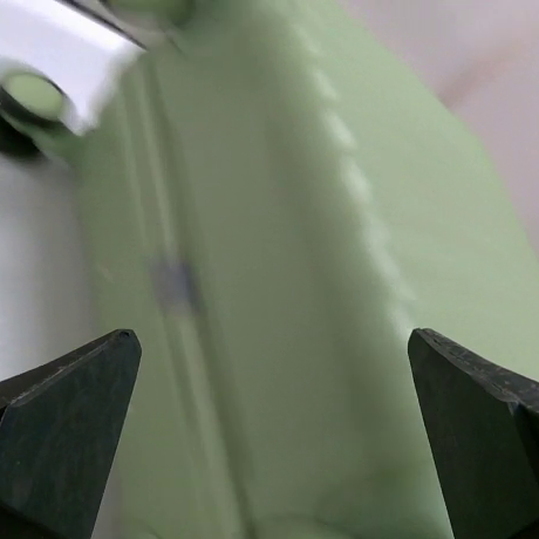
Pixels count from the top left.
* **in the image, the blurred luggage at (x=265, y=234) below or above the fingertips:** above
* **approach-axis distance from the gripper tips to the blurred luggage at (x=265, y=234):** 0.085 meters
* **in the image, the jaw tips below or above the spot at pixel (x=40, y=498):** above
